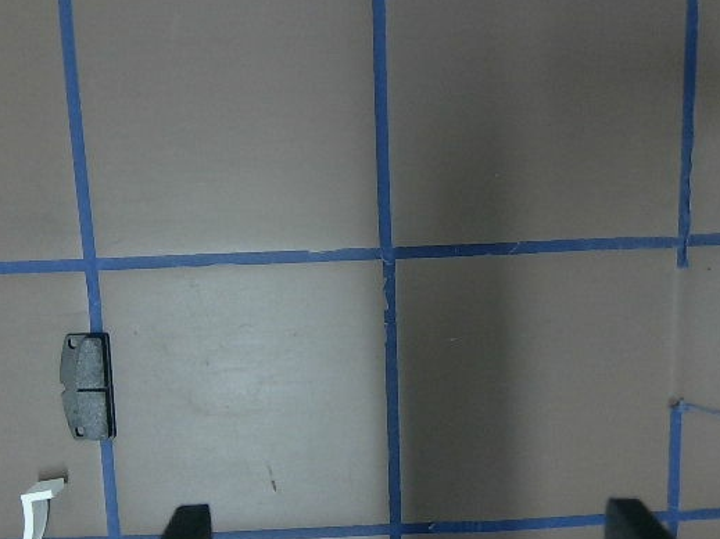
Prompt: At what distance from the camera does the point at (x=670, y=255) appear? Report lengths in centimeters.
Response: 52.9cm

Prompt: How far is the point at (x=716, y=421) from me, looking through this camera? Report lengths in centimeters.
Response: 54.7cm

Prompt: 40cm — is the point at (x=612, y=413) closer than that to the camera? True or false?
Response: false

